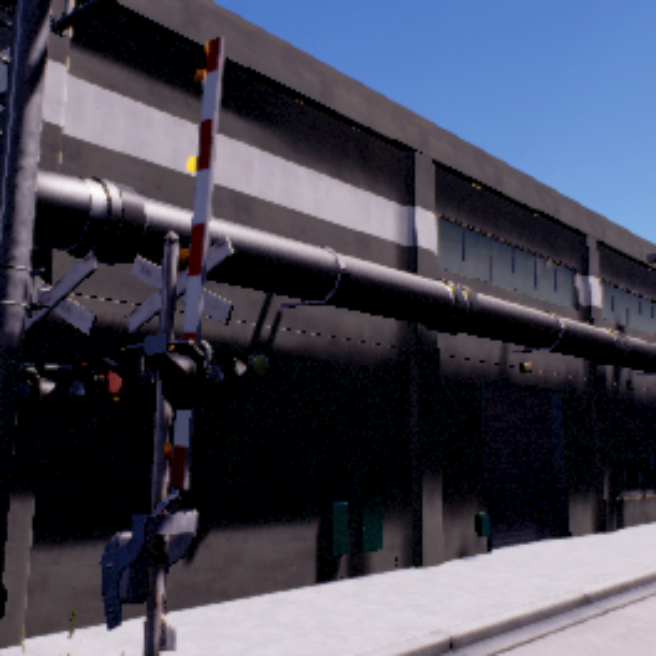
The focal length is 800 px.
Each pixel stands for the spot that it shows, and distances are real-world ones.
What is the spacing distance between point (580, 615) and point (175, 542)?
9.11m

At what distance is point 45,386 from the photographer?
30.7ft

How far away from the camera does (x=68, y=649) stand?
10.7m

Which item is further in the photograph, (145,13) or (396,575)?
(396,575)

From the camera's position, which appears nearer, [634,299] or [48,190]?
[48,190]

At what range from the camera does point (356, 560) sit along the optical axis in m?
17.2

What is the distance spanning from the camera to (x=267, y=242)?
13.6 m

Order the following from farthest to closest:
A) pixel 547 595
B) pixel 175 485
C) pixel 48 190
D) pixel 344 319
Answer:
1. pixel 344 319
2. pixel 547 595
3. pixel 48 190
4. pixel 175 485

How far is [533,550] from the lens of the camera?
886 inches

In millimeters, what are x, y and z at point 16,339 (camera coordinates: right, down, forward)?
(-3432, 100, 8452)

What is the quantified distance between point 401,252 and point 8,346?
12.5m

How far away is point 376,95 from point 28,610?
1329 cm

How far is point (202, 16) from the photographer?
47.0ft

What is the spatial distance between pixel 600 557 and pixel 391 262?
939 centimetres

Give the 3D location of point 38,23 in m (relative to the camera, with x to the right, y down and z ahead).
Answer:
(-3.45, -3.63, 8.88)

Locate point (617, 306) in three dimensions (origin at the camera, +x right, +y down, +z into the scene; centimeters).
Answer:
(1079, -97, 3128)

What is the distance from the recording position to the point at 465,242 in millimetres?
22445

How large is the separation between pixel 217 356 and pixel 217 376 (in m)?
0.24

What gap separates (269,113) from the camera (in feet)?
52.8

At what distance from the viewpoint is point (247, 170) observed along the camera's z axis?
15.4m

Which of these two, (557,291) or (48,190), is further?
(557,291)

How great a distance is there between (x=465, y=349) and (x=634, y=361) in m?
8.95

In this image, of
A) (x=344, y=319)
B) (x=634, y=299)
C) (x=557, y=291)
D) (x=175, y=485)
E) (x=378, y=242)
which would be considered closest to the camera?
(x=175, y=485)
